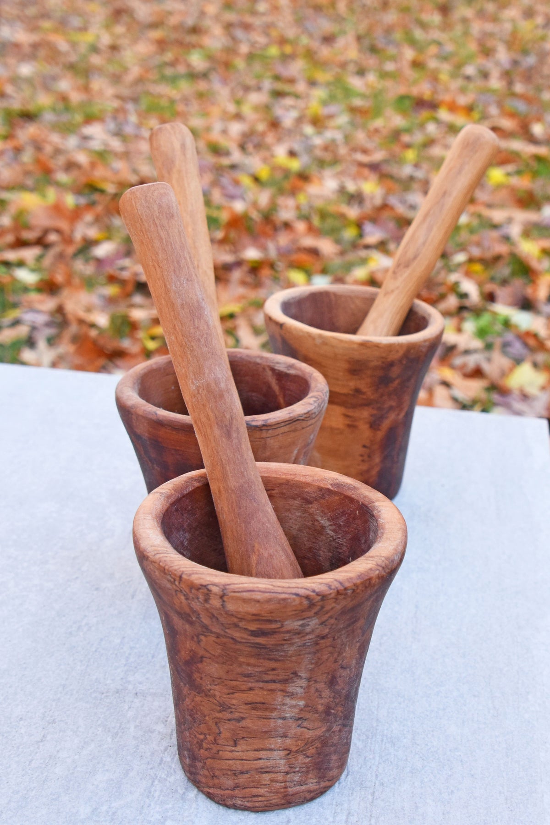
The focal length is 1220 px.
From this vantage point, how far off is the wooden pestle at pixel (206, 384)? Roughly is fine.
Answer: 21in
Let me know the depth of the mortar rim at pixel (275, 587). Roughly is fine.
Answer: 18in
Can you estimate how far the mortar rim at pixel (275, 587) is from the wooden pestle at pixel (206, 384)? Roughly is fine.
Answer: 5in
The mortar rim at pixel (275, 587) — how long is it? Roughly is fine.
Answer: 4in
